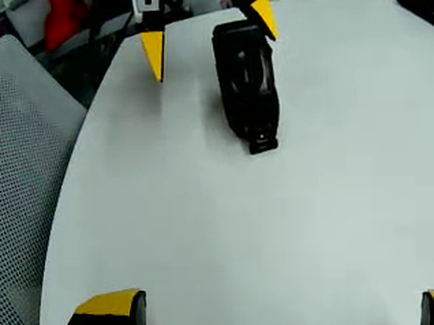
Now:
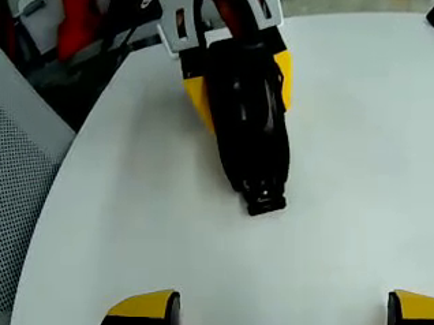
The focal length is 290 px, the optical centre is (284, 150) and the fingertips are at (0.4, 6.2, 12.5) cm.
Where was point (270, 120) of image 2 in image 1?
[265, 82]
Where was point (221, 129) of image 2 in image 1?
[229, 90]
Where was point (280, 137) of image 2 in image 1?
[273, 95]
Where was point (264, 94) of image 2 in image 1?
[259, 61]
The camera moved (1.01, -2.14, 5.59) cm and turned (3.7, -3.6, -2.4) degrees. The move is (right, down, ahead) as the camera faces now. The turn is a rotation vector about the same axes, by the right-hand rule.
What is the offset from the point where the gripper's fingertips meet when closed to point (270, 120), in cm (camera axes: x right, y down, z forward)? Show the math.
Match in image 1: (265, 82)
Lens distortion: too large to triangulate
Depth ≈ 16.9 cm
Right of the camera = (x − centre x) × depth / focal length = (270 − 284) × 16.9 / 290 = -0.8 cm
Down from the camera = (y − centre y) × depth / focal length = (120 − 150) × 16.9 / 290 = -1.7 cm
From the fingertips = (right, down, depth) − fingertips = (-0.8, -1.7, 16.9) − (0.4, 6.2, 12.5) = (-1.2, -7.9, 4.4) cm
Between the fingers? no
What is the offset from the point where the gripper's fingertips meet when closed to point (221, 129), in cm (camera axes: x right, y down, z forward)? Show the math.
Match in image 1: (229, 90)
Lens distortion: small
Without the rotation = (229, 90) rotated by (-3.7, 3.6, 2.4) degrees = (250, 108)
Parallax in x = 250 − 221 = 29 px
Pixels from centre = 250 − 284 = -34 px
Depth = (focal length × move right − pixels from centre × move ahead) / parallax = (290 × 1.01 − (-34) × 5.59) / 29 = (292.9 − (-190.06)) / 29 = 482.96 / 29 = 16.7 cm
Right of the camera = (x − centre x) × depth / focal length = (221 − 284) × 16.7 / 290 = -3.6 cm
Down from the camera = (y − centre y) × depth / focal length = (129 − 150) × 16.7 / 290 = -1.2 cm
From the fingertips = (right, down, depth) − fingertips = (-3.6, -1.2, 16.7) − (0.4, 6.2, 12.5) = (-4.0, -7.4, 4.2) cm
Between the fingers? no
